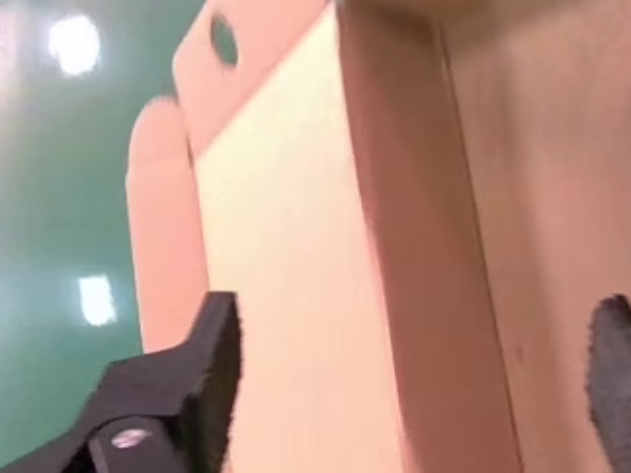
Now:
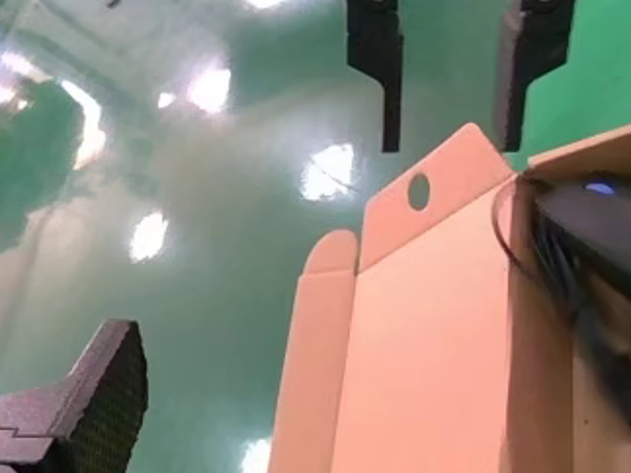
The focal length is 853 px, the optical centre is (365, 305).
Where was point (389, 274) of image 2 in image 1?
[226, 161]
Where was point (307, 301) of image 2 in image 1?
[147, 208]
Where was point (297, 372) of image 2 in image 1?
[160, 306]
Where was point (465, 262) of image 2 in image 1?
[305, 146]
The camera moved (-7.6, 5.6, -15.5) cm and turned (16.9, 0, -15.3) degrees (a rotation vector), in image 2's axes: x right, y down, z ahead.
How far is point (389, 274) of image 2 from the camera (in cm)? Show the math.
Same point in image 1: (226, 161)
Lens distortion: small
Without the rotation = (226, 161) rotated by (-16.9, 0, 15.3) degrees = (237, 380)
Disparity in x = 237 − 389 = -152 px
Pixels from centre = 237 − 365 = -128 px
Depth = (focal length × move right − pixels from centre × move ahead) / disparity = (853 × (-7.6) − (-128) × (-15.5)) / (-152) = (-6482.8 − 1984) / (-152) = -8466.8 / (-152) = 55.7 cm
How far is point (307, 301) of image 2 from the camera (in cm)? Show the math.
Same point in image 1: (147, 208)
Lens distortion: small
Without the rotation = (147, 208) rotated by (-16.9, 0, 15.3) degrees = (147, 404)
Disparity in x = 147 − 307 = -160 px
Pixels from centre = 147 − 365 = -218 px
Depth = (focal length × move right − pixels from centre × move ahead) / disparity = (853 × (-7.6) − (-218) × (-15.5)) / (-160) = (-6482.8 − 3379) / (-160) = -9861.8 / (-160) = 61.6 cm
